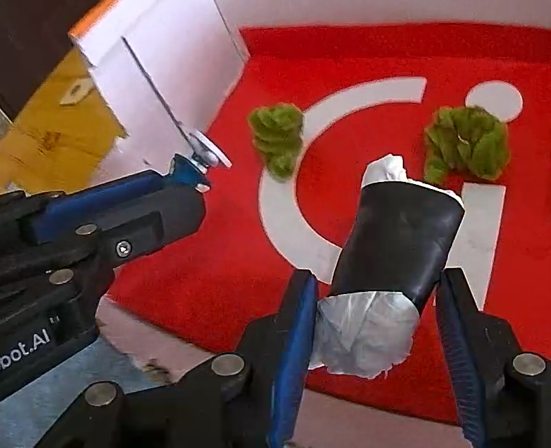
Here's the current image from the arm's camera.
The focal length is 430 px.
Input: For the point at (212,325) and the point at (508,422), whose distance to the camera is larger?
(1) the point at (508,422) (2) the point at (212,325)
Output: (2) the point at (212,325)
Input: For the point at (376,204) and the point at (251,174), whose distance to the camera is larger?
(1) the point at (376,204) (2) the point at (251,174)
Output: (2) the point at (251,174)
Input: For the point at (496,166) and the point at (444,3), whose distance to the camera is larger?
(1) the point at (444,3) (2) the point at (496,166)
Output: (1) the point at (444,3)
Input: Where along the depth axis is the point at (96,201), counting from the camera?
(1) 157 millimetres (2) 81 millimetres
Output: (1) 157 millimetres
Input: Estimate the real-world distance between the point at (251,174) and the point at (444,3).
(1) 294 millimetres (2) 592 millimetres (3) 146 millimetres
Output: (3) 146 millimetres
Input: how far away is the point at (376,204) from the point at (212,325)
(1) 64 millimetres (2) 113 millimetres (3) 36 millimetres
Output: (2) 113 millimetres
